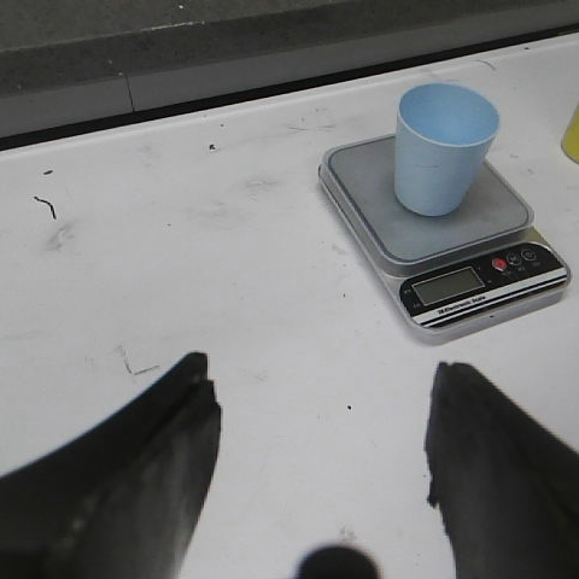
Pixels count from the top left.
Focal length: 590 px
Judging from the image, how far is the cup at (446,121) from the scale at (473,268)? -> approximately 118 mm
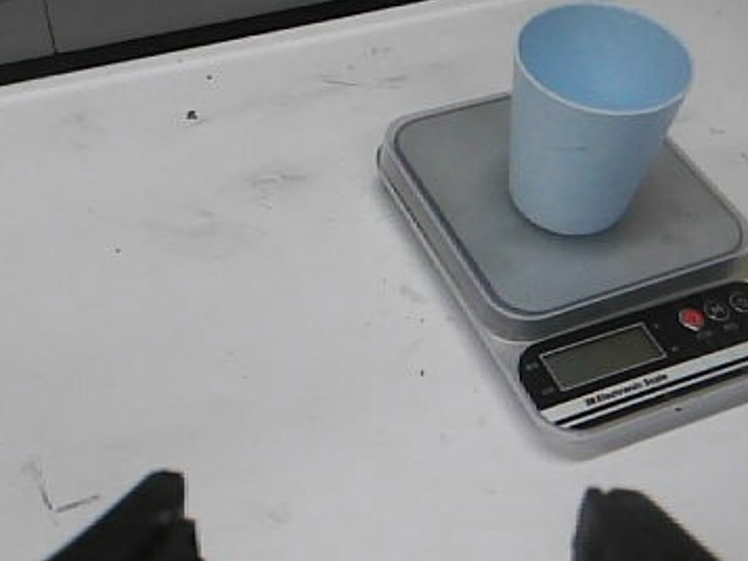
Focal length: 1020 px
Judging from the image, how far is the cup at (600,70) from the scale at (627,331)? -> approximately 119 mm
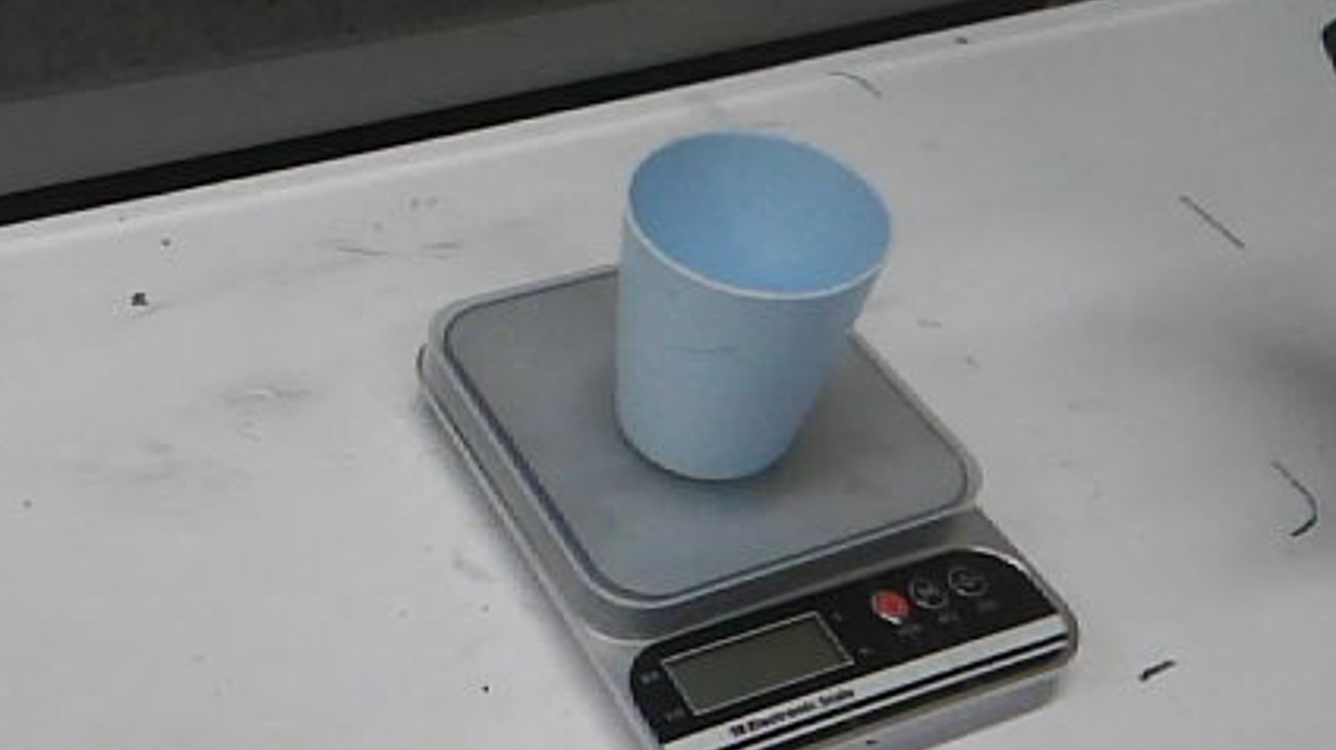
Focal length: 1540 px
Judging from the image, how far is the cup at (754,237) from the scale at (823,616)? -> approximately 116 mm
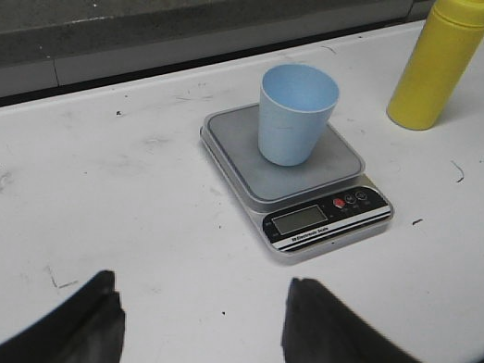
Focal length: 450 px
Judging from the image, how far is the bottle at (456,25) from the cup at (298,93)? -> approximately 188 mm
